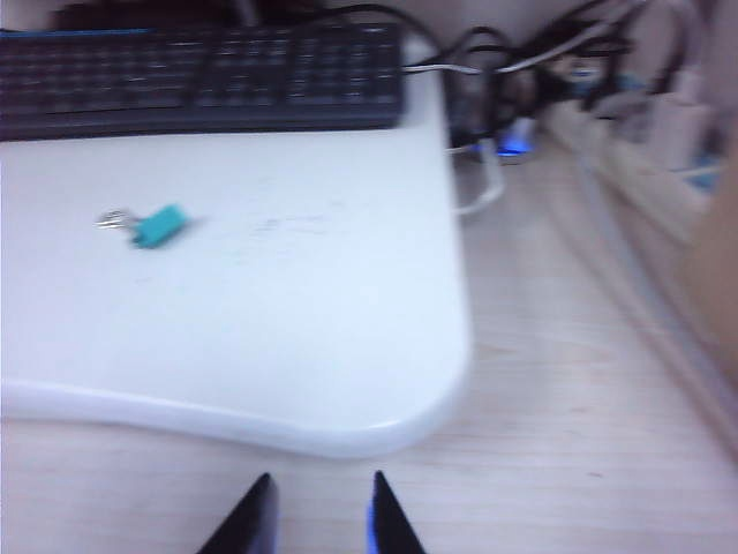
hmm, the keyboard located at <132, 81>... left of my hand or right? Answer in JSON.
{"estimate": "left"}

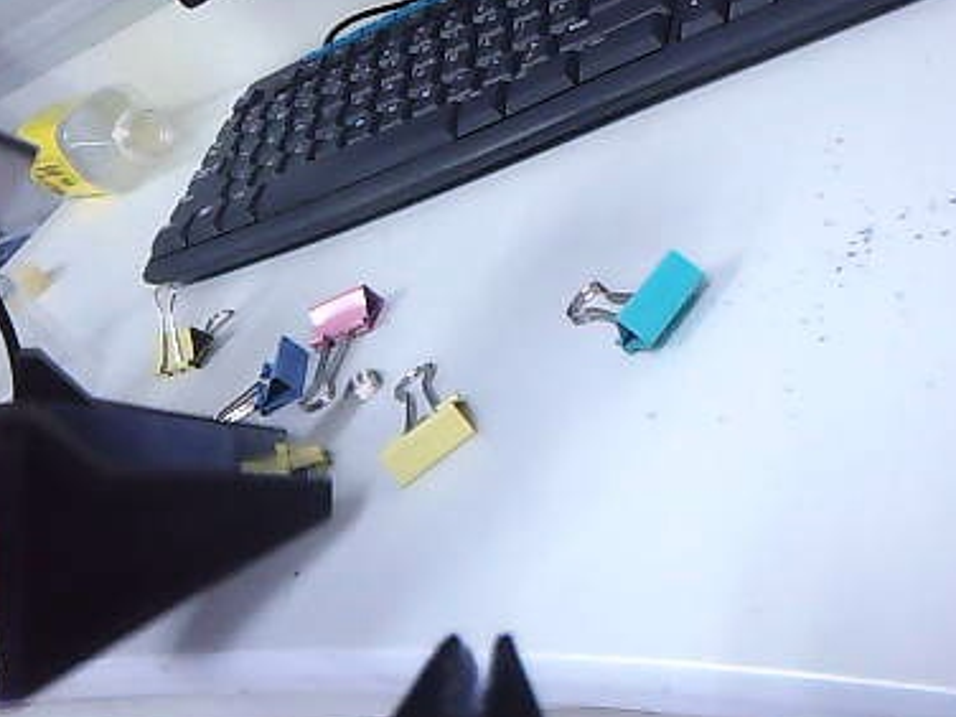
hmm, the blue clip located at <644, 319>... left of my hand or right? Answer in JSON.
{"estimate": "right"}

